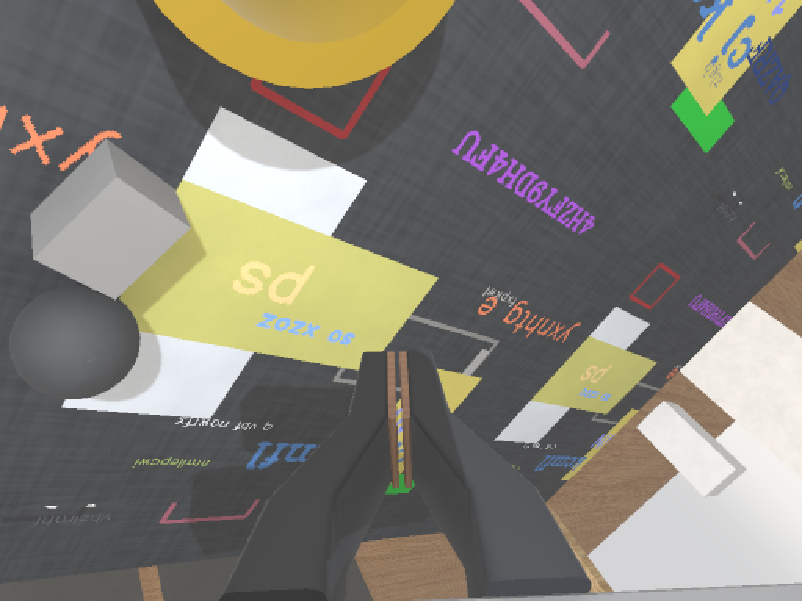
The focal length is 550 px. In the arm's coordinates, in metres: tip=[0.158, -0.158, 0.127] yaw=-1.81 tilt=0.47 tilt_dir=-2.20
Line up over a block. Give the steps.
Block: pixel (107, 221)
Going straight down, the gripper lands at: (221, 111)
Error right in the picture ≈ -0.048 m
Error up in the picture ≈ -0.014 m
Picture right, in the arm's axes = (cos(yaw), sin(yaw)) = (cos(-1.81), sin(-1.81)) = (-0.237, -0.972)
Picture up, in the arm's axes = (-sin(yaw), cos(yaw)) = (0.972, -0.237)
Move = error right · picture right + error up · picture up = -0.048 · (-0.237, -0.972) + (-0.014) · (0.972, -0.237) = (-0.002, 0.050) m
New position = tip + move = (0.158, -0.158) + (-0.002, 0.050) = (0.156, -0.108) m
Length of the move = √((-0.002)² + 0.050²) = 0.050 m
Lined up before the move (within 0.02 m)? 0.050 ≥ 0.02, so no
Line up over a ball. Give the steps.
Ball: pixel (74, 343)
Going straight down, the gripper lands at: (221, 111)
Error right in the picture ≈ -0.074 m
Error up in the picture ≈ -0.051 m
Picture right, in the arm's axes = (cos(yaw), sin(yaw)) = (cos(-1.81), sin(-1.81)) = (-0.237, -0.972)
Picture up, in the arm's axes = (-sin(yaw), cos(yaw)) = (0.972, -0.237)
Move = error right · picture right + error up · picture up = -0.074 · (-0.237, -0.972) + (-0.051) · (0.972, -0.237) = (-0.032, 0.084) m
New position = tip + move = (0.158, -0.158) + (-0.032, 0.084) = (0.126, -0.074) m
Length of the move = √((-0.032)² + 0.084²) = 0.090 m
Lined up before the move (within 0.02 m)? 0.090 ≥ 0.02, so no
